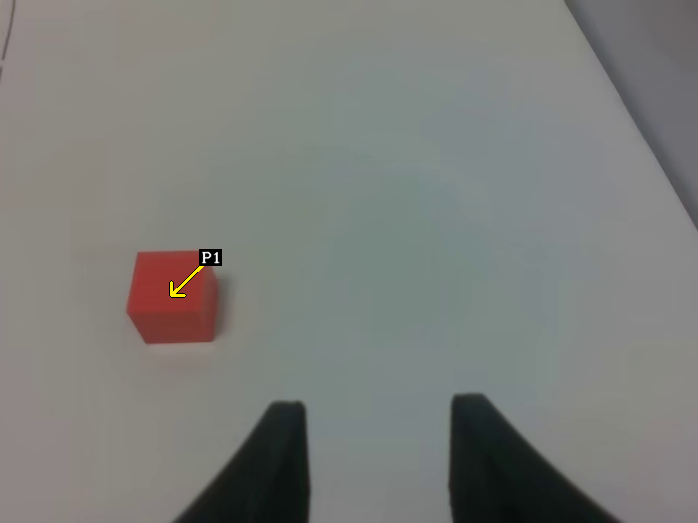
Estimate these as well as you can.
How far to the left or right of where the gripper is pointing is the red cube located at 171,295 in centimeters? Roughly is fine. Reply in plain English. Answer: For the fingers to line up with the red cube located at 171,295, the hand should shift 10 centimeters to the left.
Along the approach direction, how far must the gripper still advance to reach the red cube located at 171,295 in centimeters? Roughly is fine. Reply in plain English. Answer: The forward offset of the red cube located at 171,295 from the gripper's fingertips along the tool axis is 20 centimeters.
